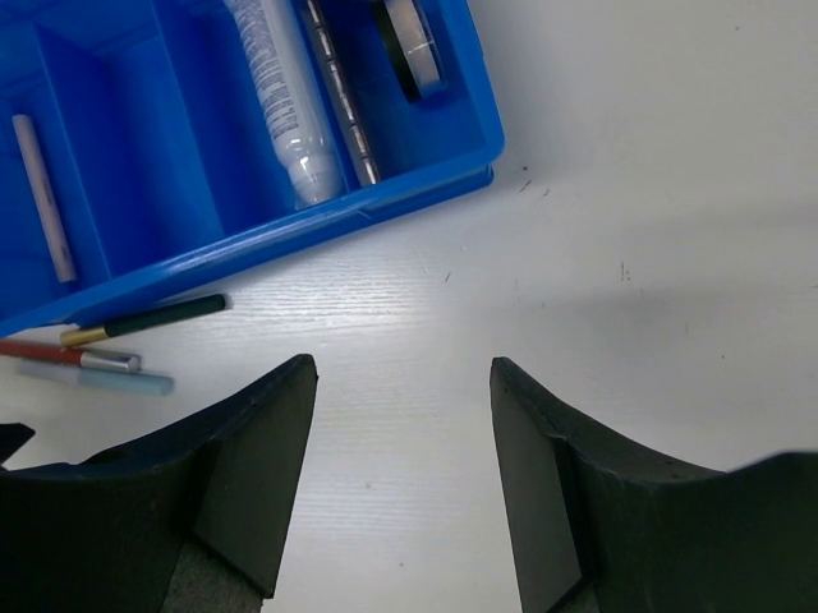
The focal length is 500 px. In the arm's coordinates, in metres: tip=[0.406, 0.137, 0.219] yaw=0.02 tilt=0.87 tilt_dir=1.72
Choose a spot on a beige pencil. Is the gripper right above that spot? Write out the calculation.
Beige pencil: pixel (23, 127)
Going straight down, the gripper lands at: (459, 328)
Offset right in the image ≈ -0.323 m
Offset up in the image ≈ 0.148 m
Image right, in the arm's axes = (cos(yaw), sin(yaw)) = (cos(0.02), sin(0.02)) = (1.000, 0.020)
Image up, in the arm's axes = (-sin(yaw), cos(yaw)) = (-0.020, 1.000)
Move = offset right × image right + offset up × image up = -0.323 × (1.000, 0.020) + 0.148 × (-0.020, 1.000) = (-0.326, 0.142) m
Target = tip + move = (0.406, 0.137) + (-0.326, 0.142) = (0.080, 0.279) m
Length of the move = √((-0.326)² + 0.142²) = 0.356 m
Lined up (within 0.02 m)? 0.356 ≥ 0.02, so no
